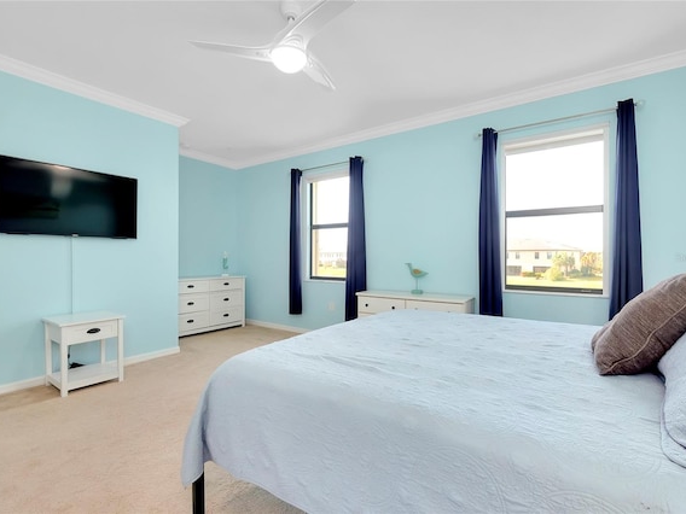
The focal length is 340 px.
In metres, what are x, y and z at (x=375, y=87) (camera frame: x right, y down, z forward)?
(0.29, -1.56, 3.18)

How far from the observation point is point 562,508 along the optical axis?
76cm

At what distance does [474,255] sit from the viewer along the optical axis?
3.63m

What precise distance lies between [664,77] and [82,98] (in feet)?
16.3

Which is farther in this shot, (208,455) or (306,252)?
(306,252)

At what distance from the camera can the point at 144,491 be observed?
5.30 feet

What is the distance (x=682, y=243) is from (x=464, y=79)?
2.16 meters

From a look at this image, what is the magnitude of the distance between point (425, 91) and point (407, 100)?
0.78ft

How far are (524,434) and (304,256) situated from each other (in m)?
4.29

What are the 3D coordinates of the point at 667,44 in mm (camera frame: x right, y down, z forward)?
(2365, -1557, 2594)

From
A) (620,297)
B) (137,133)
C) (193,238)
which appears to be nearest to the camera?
(620,297)

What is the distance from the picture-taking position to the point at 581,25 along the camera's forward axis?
2.37 meters

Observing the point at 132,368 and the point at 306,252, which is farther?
the point at 306,252

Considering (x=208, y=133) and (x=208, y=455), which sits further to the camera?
(x=208, y=133)

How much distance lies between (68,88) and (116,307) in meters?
2.05

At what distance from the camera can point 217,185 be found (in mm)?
5430

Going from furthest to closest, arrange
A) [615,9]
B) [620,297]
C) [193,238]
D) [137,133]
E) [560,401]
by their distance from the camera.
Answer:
1. [193,238]
2. [137,133]
3. [620,297]
4. [615,9]
5. [560,401]

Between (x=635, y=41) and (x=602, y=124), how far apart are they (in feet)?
2.14

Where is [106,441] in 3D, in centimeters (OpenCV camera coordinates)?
(-143, 111, 203)

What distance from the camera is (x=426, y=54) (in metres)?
2.67

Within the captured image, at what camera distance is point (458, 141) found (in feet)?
12.2

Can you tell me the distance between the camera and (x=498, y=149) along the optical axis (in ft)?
11.6

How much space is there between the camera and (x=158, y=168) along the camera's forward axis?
371 centimetres
